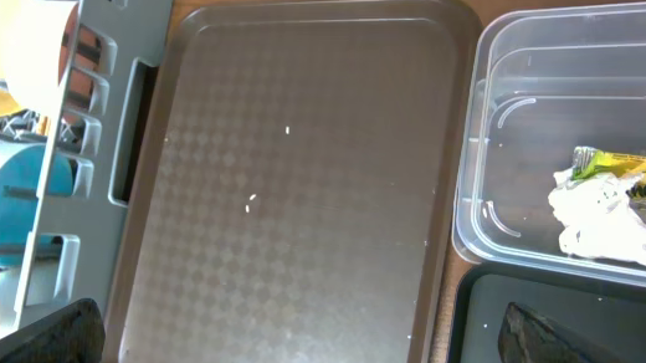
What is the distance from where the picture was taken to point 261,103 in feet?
1.23

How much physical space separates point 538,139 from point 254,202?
9.01 inches

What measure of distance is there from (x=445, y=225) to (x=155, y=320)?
0.28 meters

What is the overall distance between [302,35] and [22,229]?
29.8cm

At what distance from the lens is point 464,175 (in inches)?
11.91

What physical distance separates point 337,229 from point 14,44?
317 mm

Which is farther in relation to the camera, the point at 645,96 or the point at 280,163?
the point at 280,163

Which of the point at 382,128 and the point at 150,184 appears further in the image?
the point at 150,184

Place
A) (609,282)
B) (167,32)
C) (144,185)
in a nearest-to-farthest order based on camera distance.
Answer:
(609,282) < (144,185) < (167,32)

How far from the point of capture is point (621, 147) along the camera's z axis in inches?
10.88

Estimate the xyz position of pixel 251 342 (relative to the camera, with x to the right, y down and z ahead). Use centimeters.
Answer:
(-6.1, 13.7, 33.8)

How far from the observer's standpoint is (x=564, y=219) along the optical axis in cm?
26.6

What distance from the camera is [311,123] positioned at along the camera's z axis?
35.6 cm

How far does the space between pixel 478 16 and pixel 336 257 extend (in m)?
0.22

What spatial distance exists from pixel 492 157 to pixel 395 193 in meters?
0.07

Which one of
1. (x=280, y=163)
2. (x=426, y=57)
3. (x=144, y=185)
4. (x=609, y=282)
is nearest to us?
(x=609, y=282)

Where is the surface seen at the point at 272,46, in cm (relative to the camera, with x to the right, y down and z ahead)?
(-4.8, -12.8, 38.2)

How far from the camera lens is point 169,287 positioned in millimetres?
373

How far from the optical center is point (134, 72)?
1.297 ft

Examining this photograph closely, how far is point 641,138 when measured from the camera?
10.77 inches

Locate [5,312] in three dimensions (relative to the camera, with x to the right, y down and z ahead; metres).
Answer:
(-0.266, 0.110, 0.315)

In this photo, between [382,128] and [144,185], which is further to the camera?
[144,185]

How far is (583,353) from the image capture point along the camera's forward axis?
0.227ft
